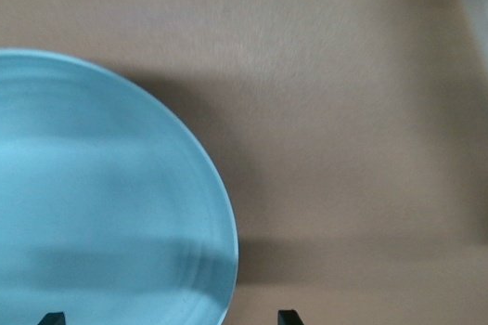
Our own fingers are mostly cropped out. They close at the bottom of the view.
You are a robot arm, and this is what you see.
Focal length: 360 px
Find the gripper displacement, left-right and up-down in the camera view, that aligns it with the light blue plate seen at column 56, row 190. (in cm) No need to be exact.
7 centimetres left and 5 centimetres up to line up with the light blue plate seen at column 56, row 190.
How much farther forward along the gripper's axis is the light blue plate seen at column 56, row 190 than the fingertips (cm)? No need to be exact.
4 centimetres or so.
